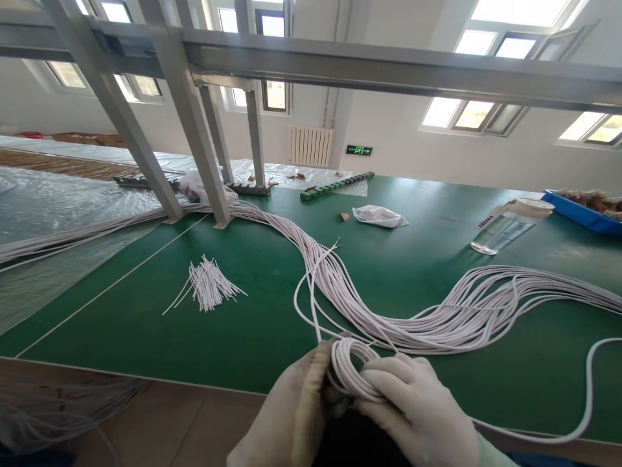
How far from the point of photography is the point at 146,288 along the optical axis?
410 mm

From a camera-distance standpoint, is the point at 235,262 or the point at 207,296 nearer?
the point at 207,296

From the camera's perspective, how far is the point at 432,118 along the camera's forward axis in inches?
100.68

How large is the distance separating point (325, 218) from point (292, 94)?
2.46m

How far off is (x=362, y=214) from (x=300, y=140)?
2.62m

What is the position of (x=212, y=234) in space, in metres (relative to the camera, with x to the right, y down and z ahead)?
(-0.267, 0.003, 0.573)

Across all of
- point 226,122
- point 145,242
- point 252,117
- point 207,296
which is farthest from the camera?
point 226,122

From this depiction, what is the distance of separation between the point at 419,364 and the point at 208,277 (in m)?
0.40

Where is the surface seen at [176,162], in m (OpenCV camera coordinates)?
(-0.692, -0.487, 1.088)

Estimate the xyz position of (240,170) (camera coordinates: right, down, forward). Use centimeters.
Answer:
(-34.4, -41.5, 102.4)

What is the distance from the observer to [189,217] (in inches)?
24.90

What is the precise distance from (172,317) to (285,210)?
52.3 centimetres

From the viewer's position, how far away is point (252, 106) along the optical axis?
60.1 cm

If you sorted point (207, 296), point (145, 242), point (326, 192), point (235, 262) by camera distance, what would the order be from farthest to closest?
point (326, 192) > point (145, 242) > point (235, 262) > point (207, 296)

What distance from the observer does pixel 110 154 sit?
1102mm

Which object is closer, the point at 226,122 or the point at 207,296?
the point at 207,296

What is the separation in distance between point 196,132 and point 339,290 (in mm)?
496

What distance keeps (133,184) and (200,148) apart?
1.879ft

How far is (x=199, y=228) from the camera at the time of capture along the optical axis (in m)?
0.59

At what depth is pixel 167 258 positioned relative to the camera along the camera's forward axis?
18.71 inches

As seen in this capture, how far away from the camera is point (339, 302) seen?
37.2 centimetres

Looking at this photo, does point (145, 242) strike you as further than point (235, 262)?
Yes

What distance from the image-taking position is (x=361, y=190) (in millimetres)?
910
